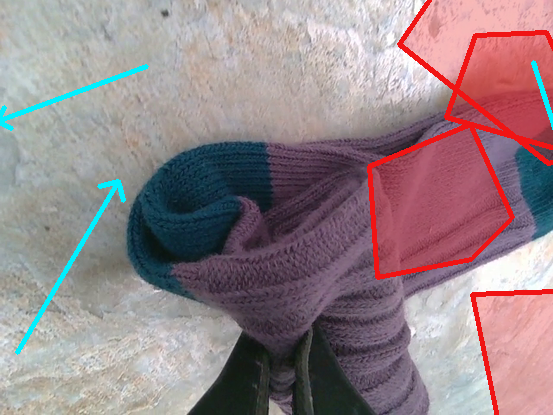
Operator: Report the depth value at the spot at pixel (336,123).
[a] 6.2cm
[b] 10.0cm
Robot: [b] 10.0cm
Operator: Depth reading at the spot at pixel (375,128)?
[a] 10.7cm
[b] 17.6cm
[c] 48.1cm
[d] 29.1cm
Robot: [a] 10.7cm
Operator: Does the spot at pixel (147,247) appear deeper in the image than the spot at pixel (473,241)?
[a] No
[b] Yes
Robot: [a] No
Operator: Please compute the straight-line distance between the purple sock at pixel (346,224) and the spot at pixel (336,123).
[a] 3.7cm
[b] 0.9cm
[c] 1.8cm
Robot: [a] 3.7cm
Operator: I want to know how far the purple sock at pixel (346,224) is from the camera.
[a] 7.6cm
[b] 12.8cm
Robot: [a] 7.6cm
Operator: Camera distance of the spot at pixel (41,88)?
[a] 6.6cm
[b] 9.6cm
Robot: [a] 6.6cm
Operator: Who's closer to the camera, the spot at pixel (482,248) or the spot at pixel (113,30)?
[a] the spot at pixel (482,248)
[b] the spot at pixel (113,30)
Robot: [b] the spot at pixel (113,30)
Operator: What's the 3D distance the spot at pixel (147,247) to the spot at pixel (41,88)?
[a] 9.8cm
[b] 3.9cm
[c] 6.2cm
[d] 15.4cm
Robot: [b] 3.9cm
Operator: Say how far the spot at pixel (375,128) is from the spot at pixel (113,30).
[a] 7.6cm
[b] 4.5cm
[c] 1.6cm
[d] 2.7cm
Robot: [a] 7.6cm
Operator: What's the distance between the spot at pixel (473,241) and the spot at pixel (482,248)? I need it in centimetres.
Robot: 0.7cm
